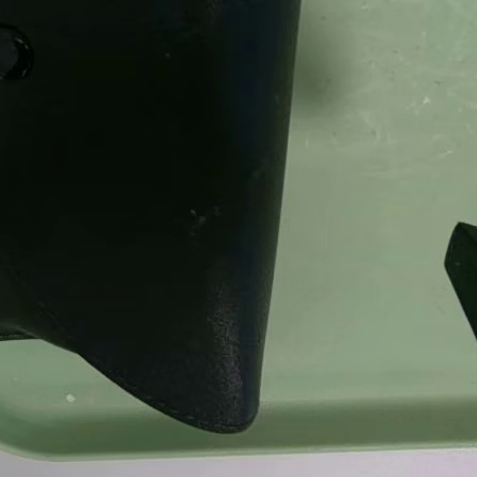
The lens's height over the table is 15 centimetres.
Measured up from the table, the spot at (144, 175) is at 4 centimetres.
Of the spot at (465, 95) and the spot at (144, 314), the spot at (465, 95) is lower.
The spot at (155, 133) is 4 centimetres above the table.
